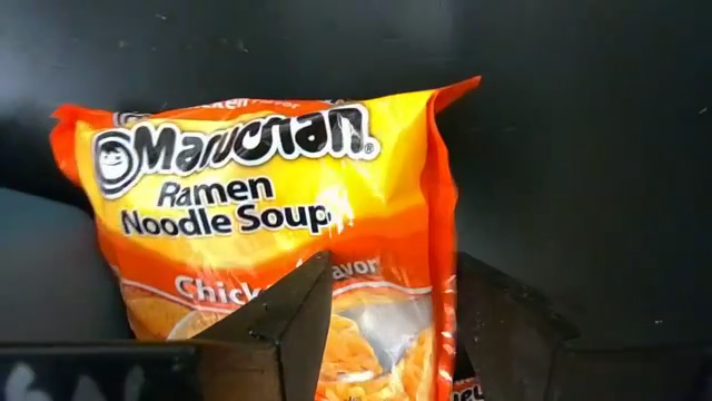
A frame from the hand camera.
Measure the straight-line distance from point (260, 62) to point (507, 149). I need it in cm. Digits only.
9.6
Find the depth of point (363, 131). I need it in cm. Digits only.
9.3
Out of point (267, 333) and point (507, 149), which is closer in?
point (267, 333)
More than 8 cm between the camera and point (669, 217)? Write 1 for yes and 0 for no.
1
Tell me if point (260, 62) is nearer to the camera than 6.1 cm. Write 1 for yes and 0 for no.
0
